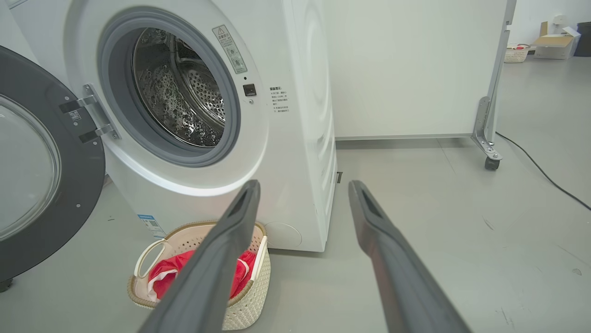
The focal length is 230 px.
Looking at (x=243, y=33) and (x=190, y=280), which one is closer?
(x=190, y=280)

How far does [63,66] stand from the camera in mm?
483

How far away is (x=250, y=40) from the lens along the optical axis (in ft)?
1.24

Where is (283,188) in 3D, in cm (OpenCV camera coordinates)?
(-2.4, 1.7, 54.0)

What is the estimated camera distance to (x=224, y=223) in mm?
87

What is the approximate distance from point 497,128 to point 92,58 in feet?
5.48

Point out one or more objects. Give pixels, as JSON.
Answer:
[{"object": "small basket", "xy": [516, 52]}]

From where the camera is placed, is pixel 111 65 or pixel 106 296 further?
pixel 106 296

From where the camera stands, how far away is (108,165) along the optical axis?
2.085 feet

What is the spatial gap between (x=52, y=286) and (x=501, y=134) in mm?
1997

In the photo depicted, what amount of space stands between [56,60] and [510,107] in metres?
2.10

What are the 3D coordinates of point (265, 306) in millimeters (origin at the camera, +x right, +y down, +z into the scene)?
(-72, 322, 574)

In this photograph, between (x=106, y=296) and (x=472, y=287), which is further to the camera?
(x=106, y=296)

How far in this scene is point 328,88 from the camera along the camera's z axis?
31.00 inches

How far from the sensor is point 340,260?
0.66 m

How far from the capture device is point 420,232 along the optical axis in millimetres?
692

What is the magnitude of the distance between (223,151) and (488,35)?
103.9 cm

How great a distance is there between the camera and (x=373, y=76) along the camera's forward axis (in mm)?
958
